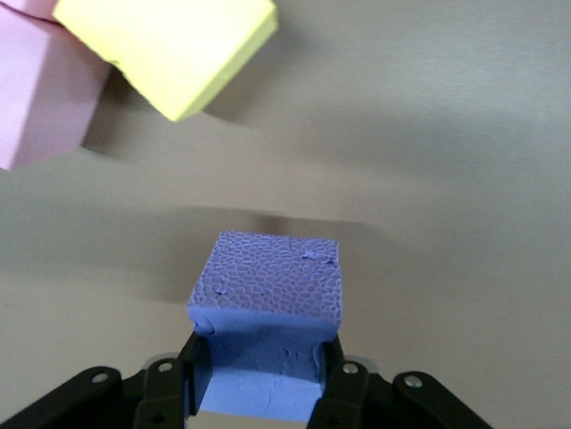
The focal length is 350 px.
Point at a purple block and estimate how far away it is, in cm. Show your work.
Position in the image: (264, 303)
Edges: (193, 320), (336, 332)
Size in pixels = sqrt((336 - 193)**2 + (332 - 320)**2) = 144 px
Physical size ~ 5.6 cm
Distance from the camera = focal length * physical size / size in pixels = 350 * 5.6 / 144 = 13.6 cm
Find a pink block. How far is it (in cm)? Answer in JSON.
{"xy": [52, 78], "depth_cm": 15.0}
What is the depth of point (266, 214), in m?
0.227
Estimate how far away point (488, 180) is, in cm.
22.2
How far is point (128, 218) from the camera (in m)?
0.226
